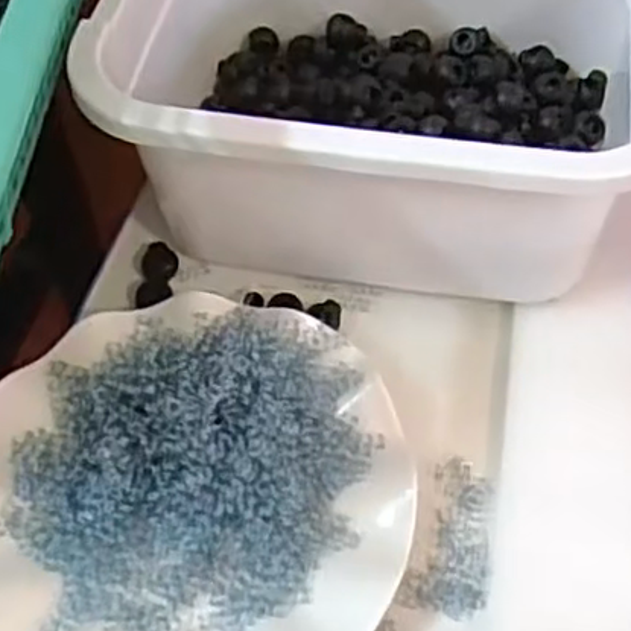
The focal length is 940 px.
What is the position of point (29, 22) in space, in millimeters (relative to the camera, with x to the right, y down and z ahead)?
(-85, -88, 284)

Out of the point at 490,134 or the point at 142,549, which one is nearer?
the point at 142,549

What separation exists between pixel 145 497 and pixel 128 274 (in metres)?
0.14

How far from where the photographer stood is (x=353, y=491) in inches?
15.53

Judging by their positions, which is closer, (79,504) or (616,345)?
(79,504)

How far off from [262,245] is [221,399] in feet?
0.33

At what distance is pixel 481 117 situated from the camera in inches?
17.61

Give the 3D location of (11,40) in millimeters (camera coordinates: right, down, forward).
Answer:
(-89, -81, 279)

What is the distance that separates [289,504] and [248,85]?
0.778 feet

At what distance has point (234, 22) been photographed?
0.53 meters

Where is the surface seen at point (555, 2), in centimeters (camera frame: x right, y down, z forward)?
(12.6, -16.4, 48.1)

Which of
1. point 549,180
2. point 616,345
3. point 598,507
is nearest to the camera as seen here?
point 549,180

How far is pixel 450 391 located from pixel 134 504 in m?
0.15

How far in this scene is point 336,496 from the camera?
0.39 meters

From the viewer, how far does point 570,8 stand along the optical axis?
480 mm

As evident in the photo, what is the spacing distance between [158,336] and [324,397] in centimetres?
8.1

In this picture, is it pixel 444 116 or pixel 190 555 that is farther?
pixel 444 116

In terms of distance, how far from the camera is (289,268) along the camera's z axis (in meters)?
0.47

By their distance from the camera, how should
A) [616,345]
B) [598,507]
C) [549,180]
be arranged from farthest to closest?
[616,345], [598,507], [549,180]

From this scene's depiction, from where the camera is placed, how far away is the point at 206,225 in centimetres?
46.2

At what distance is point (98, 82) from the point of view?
37.9cm

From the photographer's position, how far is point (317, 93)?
1.623ft

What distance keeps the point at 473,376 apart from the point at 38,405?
19.8 cm
